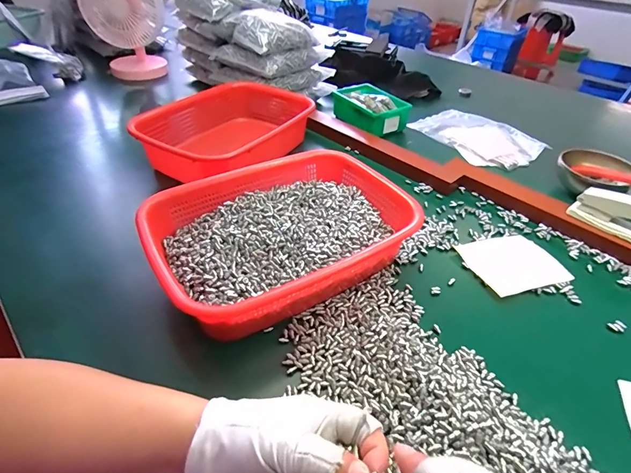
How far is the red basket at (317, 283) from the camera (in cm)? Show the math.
Edge pixels: (170, 301), (407, 192)
Real size ≈ 31.1 cm
Size in pixels = √((407 − 170)² + (301 − 192)²) = 261 px
Focal length ≈ 360 px
Depth = focal length × real size / size in pixels = 360 × 31.1 / 261 = 42.9 cm
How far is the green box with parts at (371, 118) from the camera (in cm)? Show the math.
Edge pixels: (332, 93), (406, 125)
Real size ≈ 16.7 cm
Size in pixels = √((406 − 332)² + (125 − 93)²) = 81 px
Depth = focal length × real size / size in pixels = 360 × 16.7 / 81 = 74.2 cm
